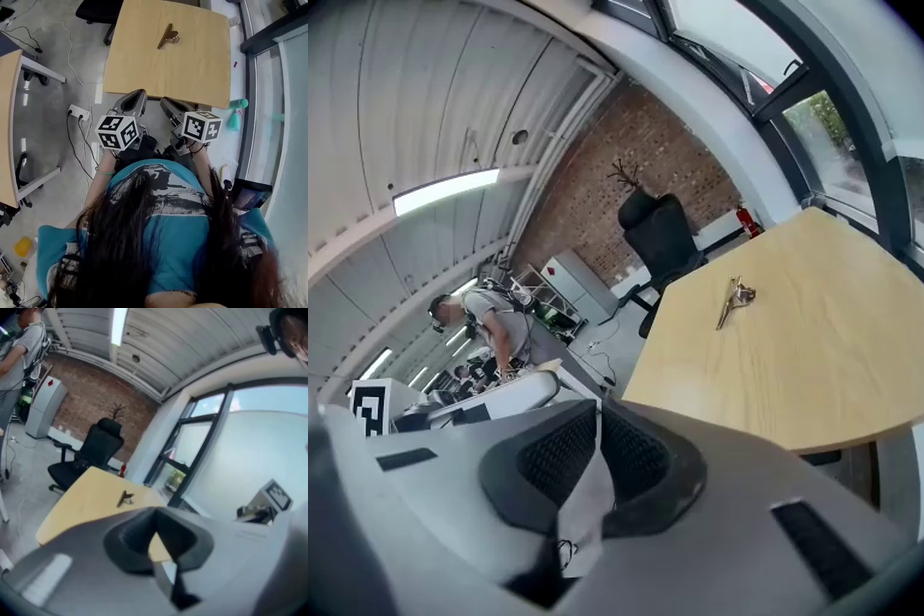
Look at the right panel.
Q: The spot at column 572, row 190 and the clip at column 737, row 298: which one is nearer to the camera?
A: the clip at column 737, row 298
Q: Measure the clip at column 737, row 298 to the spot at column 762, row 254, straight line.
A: 0.19 m
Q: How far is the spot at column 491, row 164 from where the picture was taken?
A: 1.71 m
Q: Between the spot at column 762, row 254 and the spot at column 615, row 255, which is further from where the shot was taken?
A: the spot at column 615, row 255
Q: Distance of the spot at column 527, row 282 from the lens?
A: 4.08 m
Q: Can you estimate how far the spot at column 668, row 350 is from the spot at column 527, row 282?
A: 4.33 m
